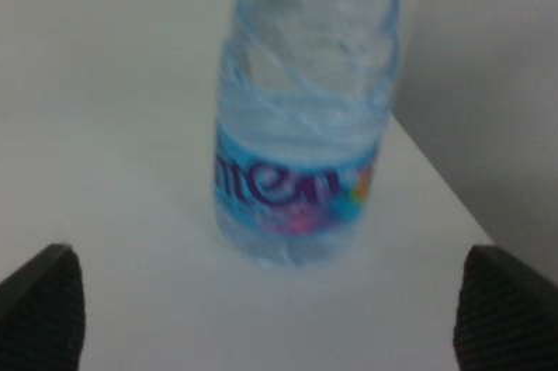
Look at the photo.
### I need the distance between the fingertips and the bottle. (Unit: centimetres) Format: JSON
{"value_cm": 11.1}

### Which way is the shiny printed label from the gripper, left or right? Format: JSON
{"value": "right"}

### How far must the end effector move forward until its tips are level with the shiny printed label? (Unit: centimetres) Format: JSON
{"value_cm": 11.5}

